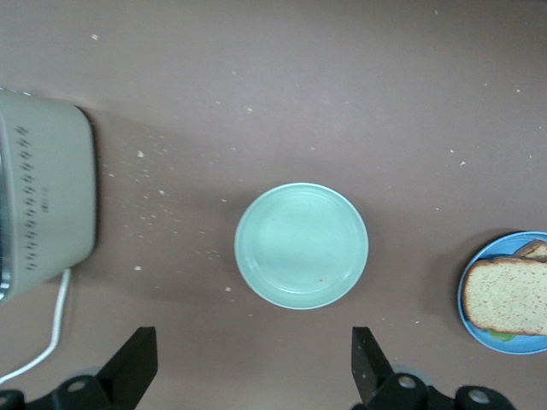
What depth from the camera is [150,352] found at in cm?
14.4

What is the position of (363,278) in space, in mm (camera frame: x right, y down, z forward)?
(139, 112, 526)

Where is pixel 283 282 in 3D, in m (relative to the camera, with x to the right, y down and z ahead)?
(0.011, 0.117, 0.527)

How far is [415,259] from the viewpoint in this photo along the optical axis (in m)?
0.517

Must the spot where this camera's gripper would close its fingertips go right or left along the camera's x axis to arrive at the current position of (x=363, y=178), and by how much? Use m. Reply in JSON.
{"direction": "right", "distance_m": 0.142}

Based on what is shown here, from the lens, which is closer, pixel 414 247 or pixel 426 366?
pixel 414 247

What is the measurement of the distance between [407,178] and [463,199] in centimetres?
9.2

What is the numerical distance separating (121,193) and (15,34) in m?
0.271

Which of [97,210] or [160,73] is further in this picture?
[97,210]

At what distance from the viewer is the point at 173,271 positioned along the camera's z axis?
54.0cm

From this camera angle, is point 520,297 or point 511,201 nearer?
point 520,297

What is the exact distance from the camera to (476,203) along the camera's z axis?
1.630ft

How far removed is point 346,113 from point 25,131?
40.3 cm

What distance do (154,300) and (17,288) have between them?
205mm

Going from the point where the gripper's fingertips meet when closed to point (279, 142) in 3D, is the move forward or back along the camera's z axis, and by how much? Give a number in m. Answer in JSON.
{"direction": "forward", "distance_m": 0.330}

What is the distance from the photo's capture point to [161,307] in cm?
55.2

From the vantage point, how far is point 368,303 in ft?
1.751

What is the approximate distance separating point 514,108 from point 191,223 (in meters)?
0.505

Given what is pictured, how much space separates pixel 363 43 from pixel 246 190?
0.887 ft

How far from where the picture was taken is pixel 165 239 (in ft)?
1.740

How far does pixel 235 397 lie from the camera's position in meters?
0.577

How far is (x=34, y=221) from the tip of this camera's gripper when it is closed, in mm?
356

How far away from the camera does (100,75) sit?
48.8 centimetres

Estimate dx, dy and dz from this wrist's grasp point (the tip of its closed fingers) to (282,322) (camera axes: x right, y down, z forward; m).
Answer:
(0.021, 0.126, 0.383)

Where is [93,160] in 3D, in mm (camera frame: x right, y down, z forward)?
(-275, -73, 495)
